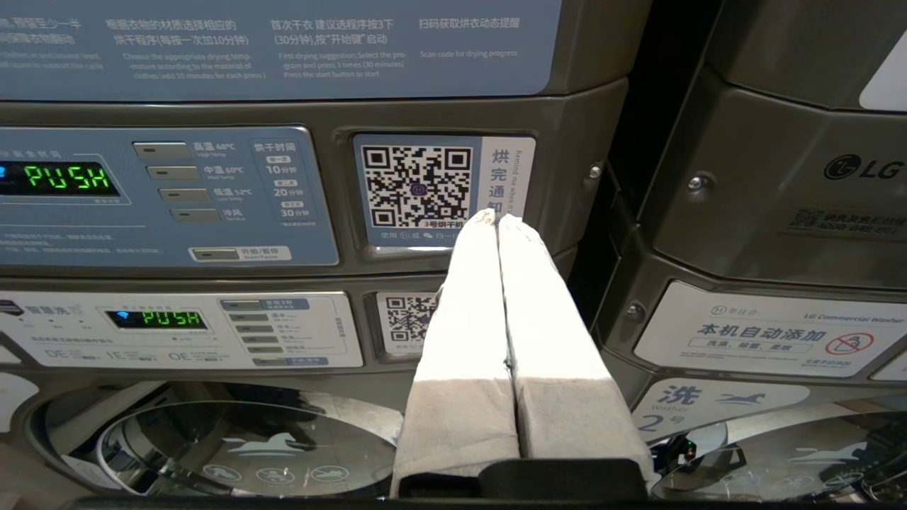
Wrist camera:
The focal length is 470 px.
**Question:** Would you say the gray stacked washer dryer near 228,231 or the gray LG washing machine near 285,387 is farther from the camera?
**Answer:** The gray LG washing machine

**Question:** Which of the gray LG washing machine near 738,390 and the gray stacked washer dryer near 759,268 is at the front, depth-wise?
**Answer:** The gray stacked washer dryer

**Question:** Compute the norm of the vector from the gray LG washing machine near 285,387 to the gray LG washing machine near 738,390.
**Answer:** Around 0.428 m

